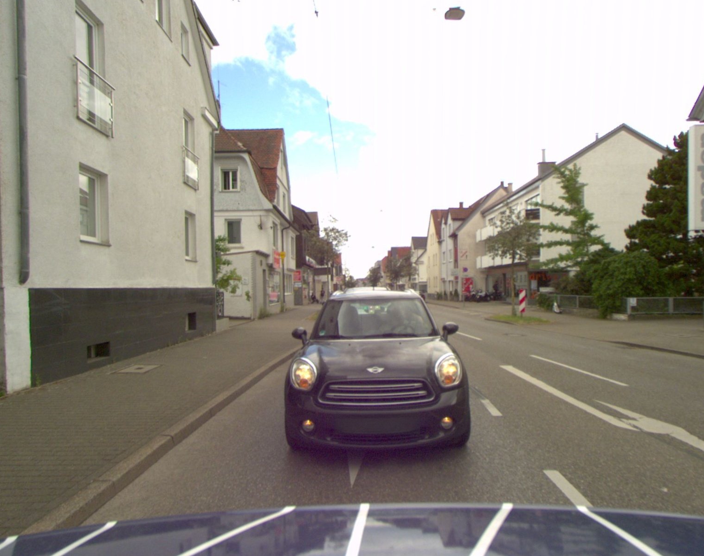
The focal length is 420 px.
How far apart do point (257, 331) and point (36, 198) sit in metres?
10.2

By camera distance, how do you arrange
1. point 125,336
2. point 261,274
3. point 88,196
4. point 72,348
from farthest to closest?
point 261,274
point 125,336
point 88,196
point 72,348

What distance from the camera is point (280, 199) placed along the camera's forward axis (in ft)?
93.4

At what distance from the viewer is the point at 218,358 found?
10142 millimetres

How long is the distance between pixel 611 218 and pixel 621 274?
1500 centimetres

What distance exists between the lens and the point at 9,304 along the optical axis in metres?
6.06

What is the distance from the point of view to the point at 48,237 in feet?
22.6

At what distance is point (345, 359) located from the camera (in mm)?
4267

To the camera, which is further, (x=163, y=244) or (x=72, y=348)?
(x=163, y=244)

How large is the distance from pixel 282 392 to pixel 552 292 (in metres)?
24.4

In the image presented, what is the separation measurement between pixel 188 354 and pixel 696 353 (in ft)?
40.6

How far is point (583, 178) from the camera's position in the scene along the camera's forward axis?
1177 inches

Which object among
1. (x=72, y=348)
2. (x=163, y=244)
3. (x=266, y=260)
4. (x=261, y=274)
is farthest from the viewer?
(x=266, y=260)

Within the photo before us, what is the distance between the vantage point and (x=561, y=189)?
29952 mm

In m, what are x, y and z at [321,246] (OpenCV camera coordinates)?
(-1.59, -1.68, 22.85)

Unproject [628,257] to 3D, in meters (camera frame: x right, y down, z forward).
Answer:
(11.69, -0.86, 17.48)

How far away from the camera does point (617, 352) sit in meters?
10.7

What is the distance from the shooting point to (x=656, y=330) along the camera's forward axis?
1390 cm

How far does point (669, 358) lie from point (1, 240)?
1300cm

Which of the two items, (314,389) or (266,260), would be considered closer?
(314,389)

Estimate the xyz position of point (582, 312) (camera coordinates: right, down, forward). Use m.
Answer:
(11.23, 1.71, 20.17)

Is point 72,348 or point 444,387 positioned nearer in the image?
point 444,387

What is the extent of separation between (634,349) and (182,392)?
35.7 ft
